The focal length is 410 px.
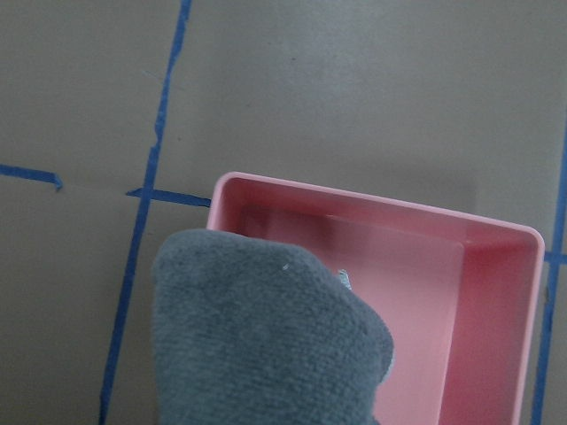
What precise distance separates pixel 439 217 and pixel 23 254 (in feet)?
1.239

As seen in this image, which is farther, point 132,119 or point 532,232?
point 132,119

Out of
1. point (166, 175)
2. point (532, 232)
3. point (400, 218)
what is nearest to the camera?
point (532, 232)

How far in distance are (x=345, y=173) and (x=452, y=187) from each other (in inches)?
4.22

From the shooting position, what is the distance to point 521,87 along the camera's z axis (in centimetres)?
41.4

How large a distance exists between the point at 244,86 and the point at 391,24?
16.2 centimetres

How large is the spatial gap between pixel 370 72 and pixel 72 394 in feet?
1.387

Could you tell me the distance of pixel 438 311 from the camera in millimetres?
393

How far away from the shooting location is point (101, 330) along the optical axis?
15.21 inches

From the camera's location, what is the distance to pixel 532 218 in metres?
0.405

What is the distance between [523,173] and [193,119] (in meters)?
0.332

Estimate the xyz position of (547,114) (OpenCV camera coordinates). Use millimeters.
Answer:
(266, -98, 413)

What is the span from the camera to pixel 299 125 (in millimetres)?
405

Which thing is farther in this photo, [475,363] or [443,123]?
[443,123]

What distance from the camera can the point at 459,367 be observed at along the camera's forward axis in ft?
1.219

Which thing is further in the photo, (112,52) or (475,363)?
(112,52)

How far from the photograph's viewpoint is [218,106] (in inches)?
15.91

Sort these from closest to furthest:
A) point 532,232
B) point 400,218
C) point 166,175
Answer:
point 532,232 → point 400,218 → point 166,175

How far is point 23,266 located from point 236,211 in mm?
213

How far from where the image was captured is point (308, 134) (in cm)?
40.4

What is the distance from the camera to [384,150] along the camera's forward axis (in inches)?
15.96

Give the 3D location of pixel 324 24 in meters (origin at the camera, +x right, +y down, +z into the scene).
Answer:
(0.040, -0.189, 0.413)

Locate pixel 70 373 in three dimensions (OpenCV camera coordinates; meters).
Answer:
(-0.201, 0.152, 0.383)
